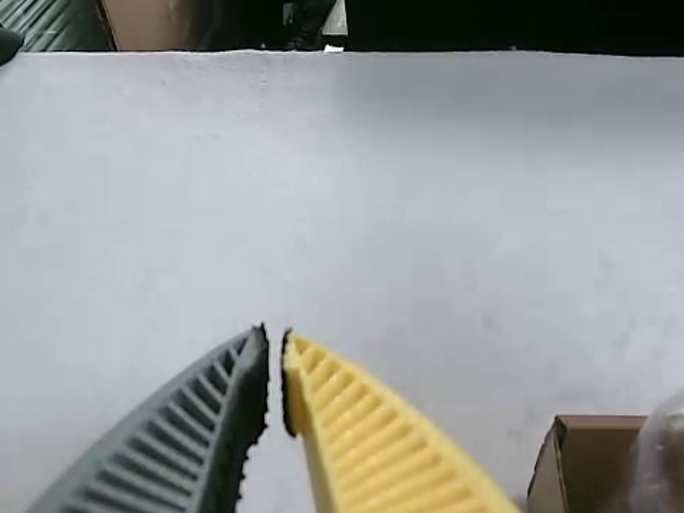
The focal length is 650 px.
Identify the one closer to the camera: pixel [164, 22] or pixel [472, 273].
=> pixel [472, 273]
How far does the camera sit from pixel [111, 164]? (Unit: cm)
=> 37.7
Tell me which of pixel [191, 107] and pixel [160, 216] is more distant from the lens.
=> pixel [191, 107]
